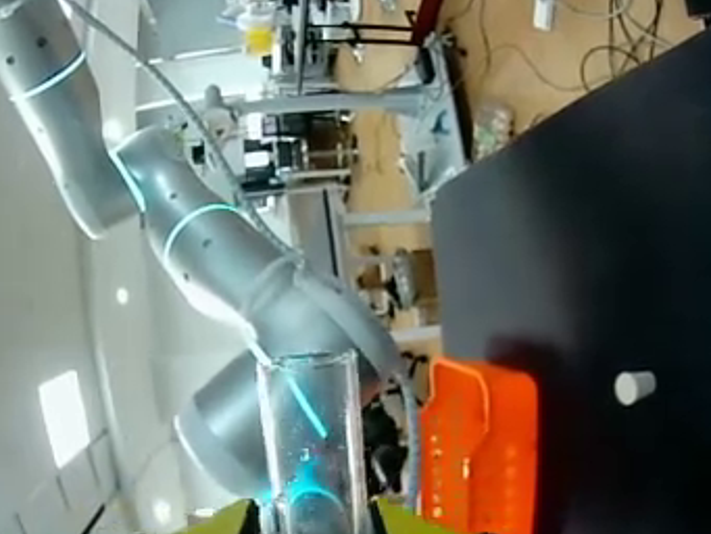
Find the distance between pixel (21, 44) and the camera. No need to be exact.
12 in
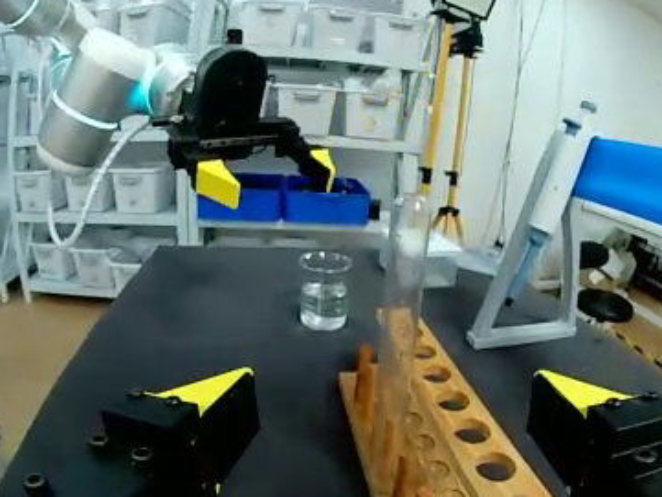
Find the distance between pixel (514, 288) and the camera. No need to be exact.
15 in
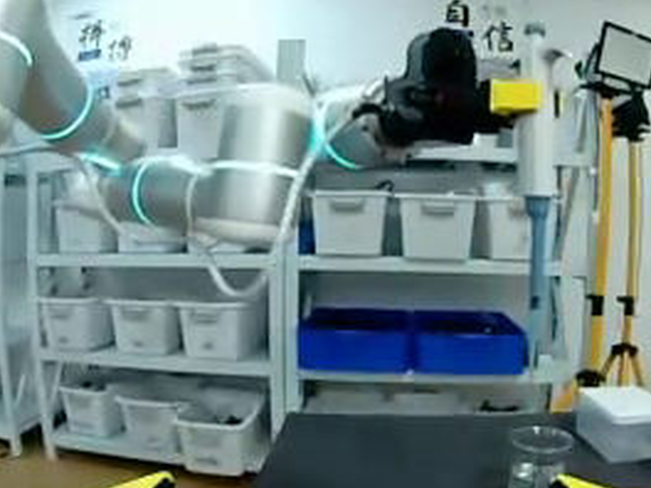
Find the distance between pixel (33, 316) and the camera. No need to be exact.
82 in
